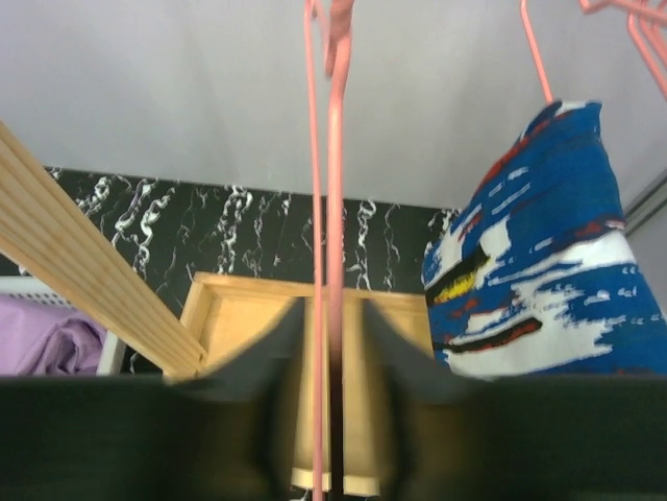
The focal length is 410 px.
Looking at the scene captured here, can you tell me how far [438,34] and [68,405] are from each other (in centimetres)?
47.4

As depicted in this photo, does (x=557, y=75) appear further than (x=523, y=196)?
Yes

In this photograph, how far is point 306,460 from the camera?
1.569 ft

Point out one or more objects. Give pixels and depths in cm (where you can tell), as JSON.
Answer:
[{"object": "pink wire hanger", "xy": [336, 209]}, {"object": "pink hook", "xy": [537, 62], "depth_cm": 42.6}]

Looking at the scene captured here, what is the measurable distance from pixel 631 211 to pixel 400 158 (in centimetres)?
35.5

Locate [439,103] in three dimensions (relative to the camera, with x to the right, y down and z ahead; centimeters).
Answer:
(12.4, -18.4, 49.6)

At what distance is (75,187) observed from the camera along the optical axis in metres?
0.689

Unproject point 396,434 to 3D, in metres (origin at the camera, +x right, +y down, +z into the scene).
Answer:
(0.010, 0.030, 0.068)

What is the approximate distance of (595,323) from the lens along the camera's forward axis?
0.698 ft

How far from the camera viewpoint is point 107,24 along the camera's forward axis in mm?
454

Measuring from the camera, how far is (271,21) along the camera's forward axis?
1.410 feet

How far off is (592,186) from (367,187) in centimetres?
44.2

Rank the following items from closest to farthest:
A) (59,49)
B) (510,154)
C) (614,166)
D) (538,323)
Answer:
1. (538,323)
2. (510,154)
3. (59,49)
4. (614,166)

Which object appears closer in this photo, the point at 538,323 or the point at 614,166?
the point at 538,323

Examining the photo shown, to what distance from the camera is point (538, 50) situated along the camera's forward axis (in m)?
0.422

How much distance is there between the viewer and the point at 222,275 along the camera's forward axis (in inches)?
21.67

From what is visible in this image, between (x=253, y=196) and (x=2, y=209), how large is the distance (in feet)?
1.594

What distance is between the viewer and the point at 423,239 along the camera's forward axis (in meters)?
0.644
